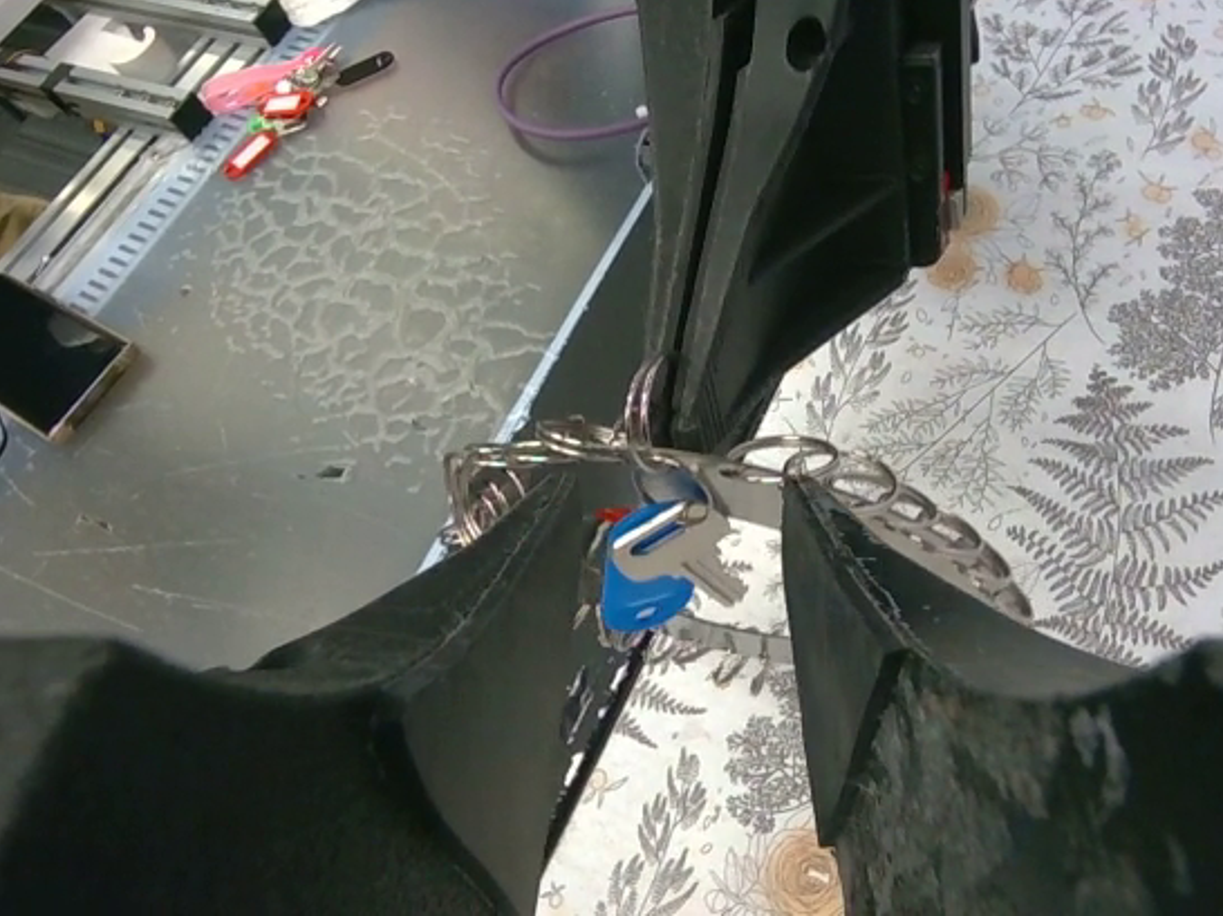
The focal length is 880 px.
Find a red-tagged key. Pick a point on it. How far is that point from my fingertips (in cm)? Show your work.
Where the fingertips would meet: pixel (680, 498), depth ≈ 14.9 cm
Red-tagged key: pixel (256, 148), depth ≈ 65.4 cm
Ahead = object depth - fingertip depth = 65.4 - 14.9 = 50.5 cm
Right of the fingertips ≈ -32.1 cm
Down from the fingertips ≈ -19.9 cm
Distance = √(ahead² + right² + down²) = √(50.5² + (-32.1)² + (-19.9)²) = 63.1 cm
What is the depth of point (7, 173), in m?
1.86
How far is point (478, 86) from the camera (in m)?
0.64
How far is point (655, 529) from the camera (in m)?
0.17
